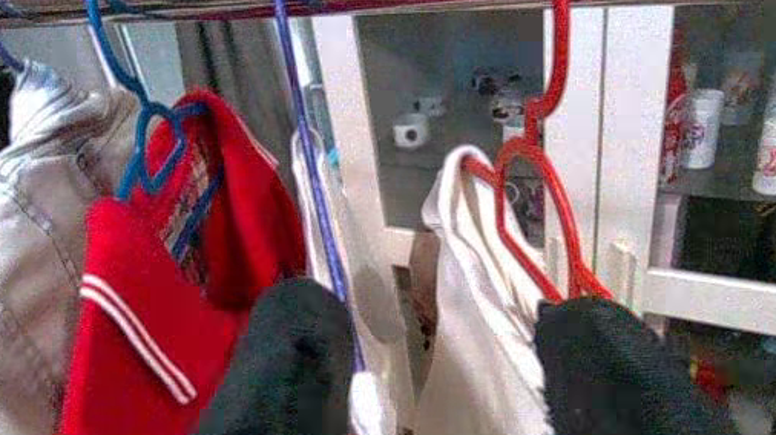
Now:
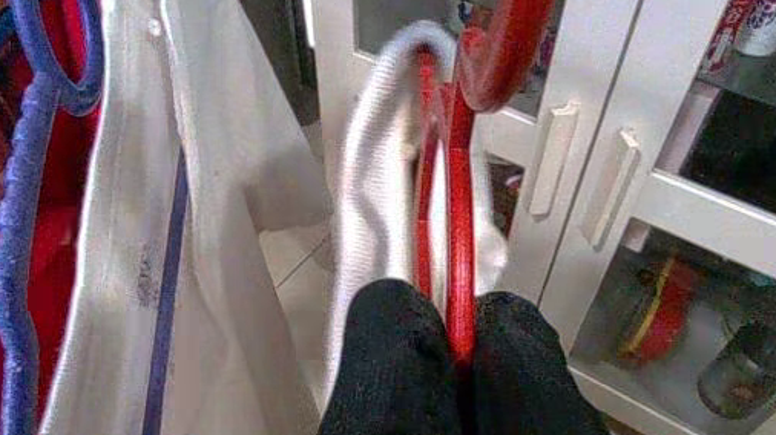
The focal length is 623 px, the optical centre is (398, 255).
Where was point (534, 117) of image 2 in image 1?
[543, 249]
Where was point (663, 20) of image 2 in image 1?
[620, 154]
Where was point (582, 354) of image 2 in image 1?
out of view
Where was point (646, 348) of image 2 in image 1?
out of view
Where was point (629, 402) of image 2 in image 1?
out of view
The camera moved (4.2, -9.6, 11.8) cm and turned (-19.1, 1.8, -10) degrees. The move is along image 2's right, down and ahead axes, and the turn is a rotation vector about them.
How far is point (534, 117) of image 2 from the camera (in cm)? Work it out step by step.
Match in image 1: (543, 249)
Lens distortion: small
Corrected for the turn = (543, 249) rotated by (19.1, -1.8, 10) degrees = (547, 60)
Parallax in y = 60 - 117 = -57 px
Pixels from centre = 60 - 255 = -195 px
Depth = (focal length · move down - pixels from centre · move ahead) / parallax = (623 · (-9.6) - (-195) · 11.8) / (-57) = (-5980.8 - (-2301)) / (-57) = -3679.8 / (-57) = 64.6 cm
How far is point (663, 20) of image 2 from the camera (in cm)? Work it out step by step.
Match in image 1: (620, 154)
Lens distortion: small
Corrected for the turn = (620, 154) rotated by (19.1, -1.8, 10) degrees = (655, -32)
Parallax in y = -32 - 20 = -52 px
Pixels from centre = -32 - 255 = -287 px
Depth = (focal length · move down - pixels from centre · move ahead) / parallax = (623 · (-9.6) - (-287) · 11.8) / (-52) = (-5980.8 - (-3386.6)) / (-52) = -2594.2 / (-52) = 49.9 cm
